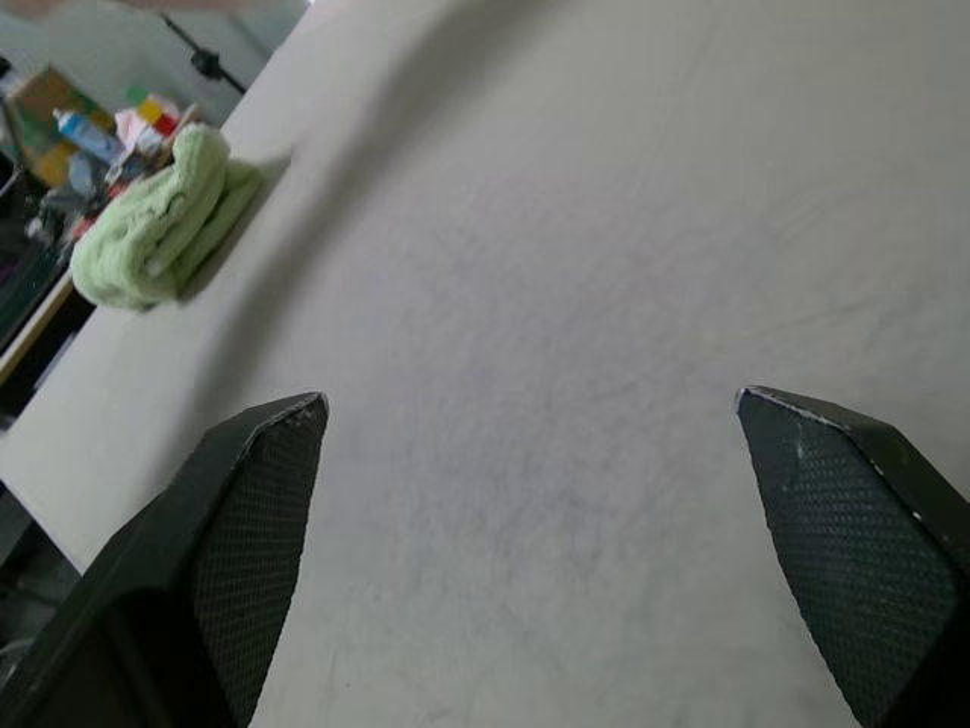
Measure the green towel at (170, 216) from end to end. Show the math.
True size ≈ 17.6 cm
Edge pixels: (99, 304), (226, 148)
Apparent size = sqrt((226 - 99)^2 + (304 - 148)^2) = 201 px
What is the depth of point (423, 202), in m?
0.31
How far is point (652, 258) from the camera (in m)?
0.19
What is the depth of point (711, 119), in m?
0.21
